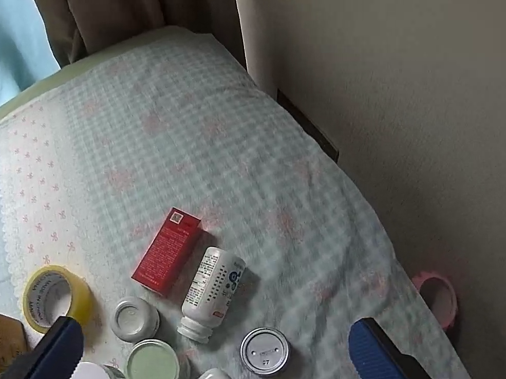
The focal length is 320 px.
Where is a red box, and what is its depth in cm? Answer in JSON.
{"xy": [177, 233], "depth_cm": 37.4}
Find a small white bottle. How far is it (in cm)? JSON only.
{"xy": [212, 289], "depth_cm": 33.5}
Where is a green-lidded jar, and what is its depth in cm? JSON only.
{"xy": [155, 373], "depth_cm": 31.2}
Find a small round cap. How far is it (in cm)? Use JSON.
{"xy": [263, 352], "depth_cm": 30.4}
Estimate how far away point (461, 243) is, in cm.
38.3
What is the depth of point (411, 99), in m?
0.371
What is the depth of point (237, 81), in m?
0.538
